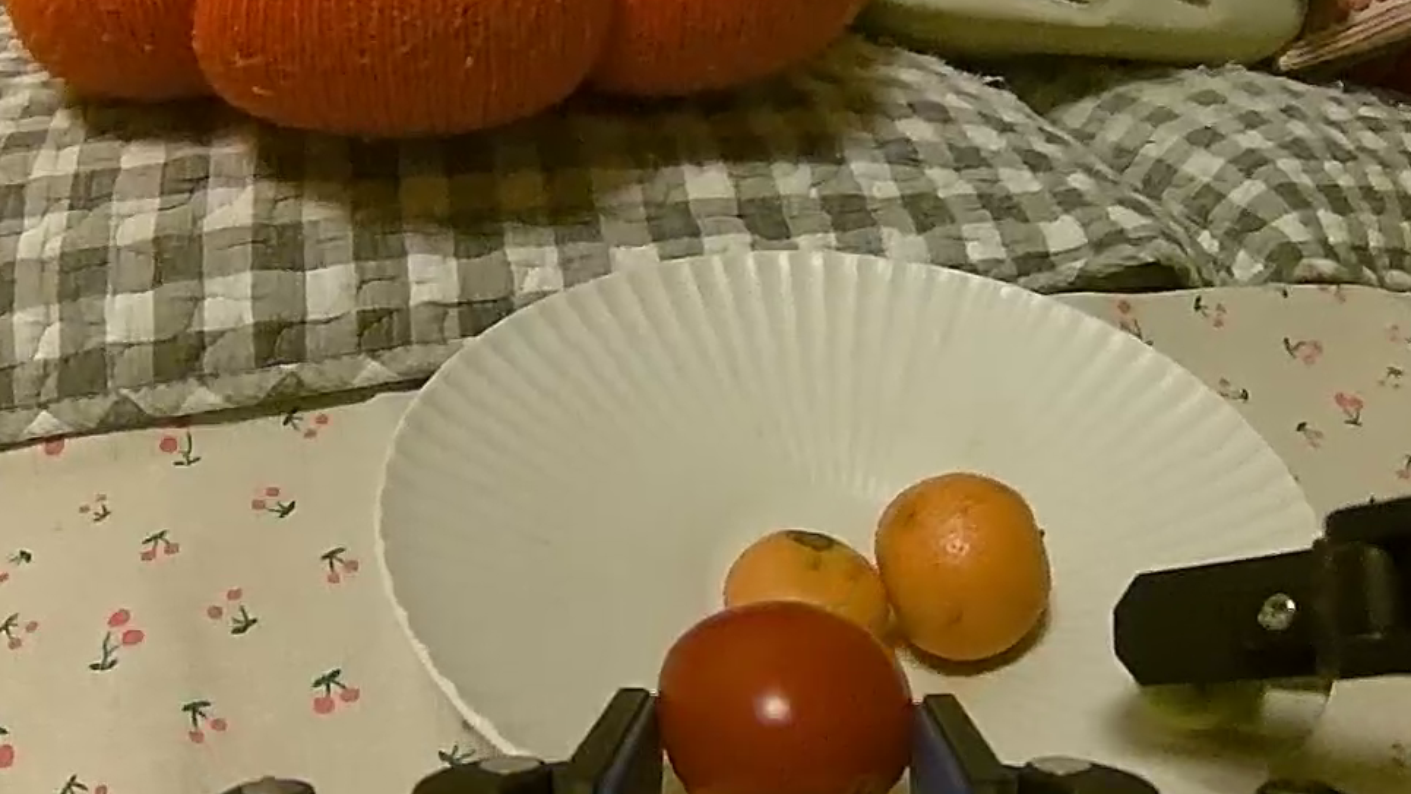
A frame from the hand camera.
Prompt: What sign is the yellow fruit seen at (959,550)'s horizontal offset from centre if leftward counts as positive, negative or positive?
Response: negative

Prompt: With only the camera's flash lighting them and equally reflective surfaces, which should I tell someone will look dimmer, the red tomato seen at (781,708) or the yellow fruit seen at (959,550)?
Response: the yellow fruit

